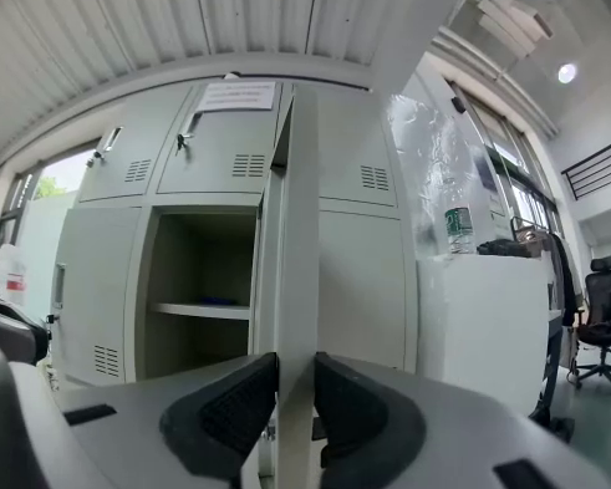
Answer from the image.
**Question:** Give me the range from the camera to the spot at [199, 127]. (in m) Answer in JSON.
**Answer:** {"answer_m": 0.410}

**Question:** Quick sanity check: the spot at [276, 376] more than 0.05m out from the camera? Answer in JSON.
**Answer:** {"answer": true}

**Question:** Find the depth of the spot at [303, 139]. (in m) Answer in JSON.
**Answer:** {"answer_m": 0.127}

**Question:** Could you tell me how far apart the spot at [187, 243] and the spot at [149, 254] really are, in m? Answer in JSON.
**Answer:** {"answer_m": 0.192}

**Question:** Let me check the distance from the spot at [199, 127] to the spot at [265, 147]. (in m) Answer in JSON.
**Answer:** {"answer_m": 0.196}

**Question:** depth from camera for the spot at [149, 254]
(in m) Answer in JSON.
**Answer:** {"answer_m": 0.329}

**Question:** Identify the one closer to the camera: the spot at [187, 243] or the spot at [265, 147]. Answer in JSON.
**Answer:** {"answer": "spot at [265, 147]"}

**Question:** How far away does the spot at [220, 100] sit from the point where this was shot, in m? Answer in JSON.
**Answer:** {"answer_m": 0.443}

